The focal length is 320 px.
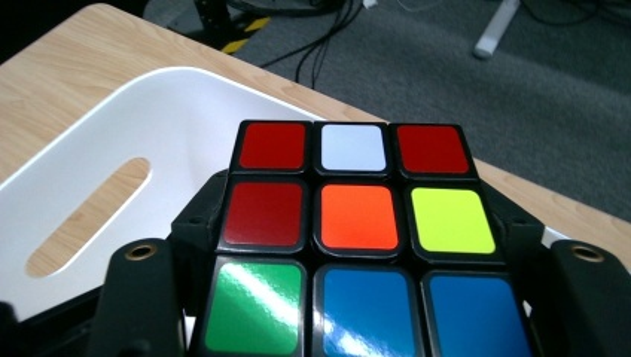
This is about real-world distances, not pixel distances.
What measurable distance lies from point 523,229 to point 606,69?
1.610 m

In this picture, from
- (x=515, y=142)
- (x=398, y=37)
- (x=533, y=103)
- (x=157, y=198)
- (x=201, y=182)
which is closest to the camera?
(x=157, y=198)

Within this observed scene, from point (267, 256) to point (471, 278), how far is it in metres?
0.040

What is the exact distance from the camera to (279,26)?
1397 millimetres

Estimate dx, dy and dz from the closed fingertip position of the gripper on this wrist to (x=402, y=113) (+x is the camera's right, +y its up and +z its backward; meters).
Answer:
(0.303, 0.236, -1.037)

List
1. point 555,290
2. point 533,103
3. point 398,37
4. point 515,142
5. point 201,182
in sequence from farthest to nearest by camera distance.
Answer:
point 398,37 → point 533,103 → point 515,142 → point 201,182 → point 555,290

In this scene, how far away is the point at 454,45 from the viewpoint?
1.295m

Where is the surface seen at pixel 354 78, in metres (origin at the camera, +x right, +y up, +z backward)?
(0.153, 0.383, -1.237)

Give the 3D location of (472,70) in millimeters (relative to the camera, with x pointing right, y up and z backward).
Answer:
(600, 410, -1226)

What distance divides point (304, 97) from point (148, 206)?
0.196 meters

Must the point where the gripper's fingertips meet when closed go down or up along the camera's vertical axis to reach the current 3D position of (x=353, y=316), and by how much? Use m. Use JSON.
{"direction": "down", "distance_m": 0.018}

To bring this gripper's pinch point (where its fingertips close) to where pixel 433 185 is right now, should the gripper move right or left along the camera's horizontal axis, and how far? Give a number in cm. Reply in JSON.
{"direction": "right", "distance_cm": 1.9}

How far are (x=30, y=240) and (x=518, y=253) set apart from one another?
0.206 metres

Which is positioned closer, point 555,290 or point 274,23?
point 555,290

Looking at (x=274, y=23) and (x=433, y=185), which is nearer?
(x=433, y=185)

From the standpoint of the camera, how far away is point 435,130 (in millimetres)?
88

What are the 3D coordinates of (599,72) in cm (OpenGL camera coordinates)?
(106.5, 39.8, -120.4)

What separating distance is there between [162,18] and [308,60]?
0.736 meters

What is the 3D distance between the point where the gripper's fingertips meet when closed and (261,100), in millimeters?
76

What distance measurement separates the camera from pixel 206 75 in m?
0.168

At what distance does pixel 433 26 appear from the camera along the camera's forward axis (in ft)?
4.439

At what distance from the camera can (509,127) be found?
43.29 inches

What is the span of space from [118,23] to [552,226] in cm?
54.9

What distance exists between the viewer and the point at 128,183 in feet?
1.011

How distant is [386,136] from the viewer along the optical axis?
3.45 inches

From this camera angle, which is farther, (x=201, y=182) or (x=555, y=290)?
(x=201, y=182)

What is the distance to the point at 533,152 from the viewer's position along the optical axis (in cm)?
104.8
